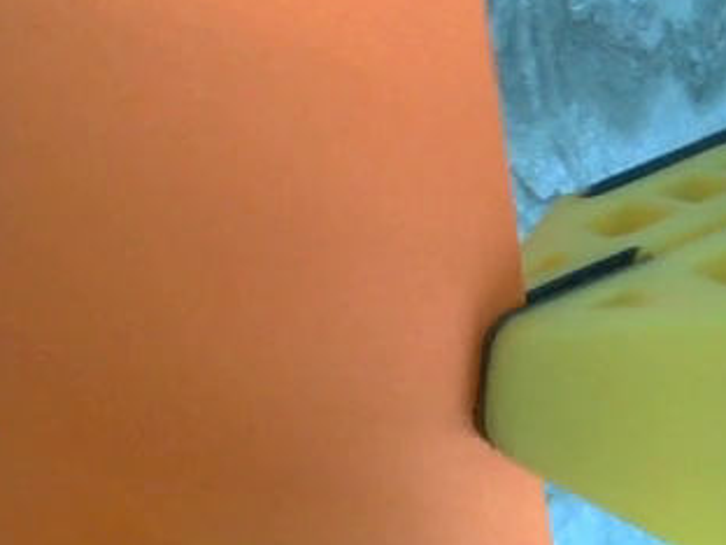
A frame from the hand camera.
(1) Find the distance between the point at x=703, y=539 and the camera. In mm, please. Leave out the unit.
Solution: 90
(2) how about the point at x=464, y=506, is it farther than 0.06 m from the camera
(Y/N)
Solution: Y
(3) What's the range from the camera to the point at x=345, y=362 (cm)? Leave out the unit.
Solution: 9.4
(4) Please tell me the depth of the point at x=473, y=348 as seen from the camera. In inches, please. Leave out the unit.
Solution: 3.9
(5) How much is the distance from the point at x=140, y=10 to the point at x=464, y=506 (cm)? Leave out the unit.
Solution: 6.1
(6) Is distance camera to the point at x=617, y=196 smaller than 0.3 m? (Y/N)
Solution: Y
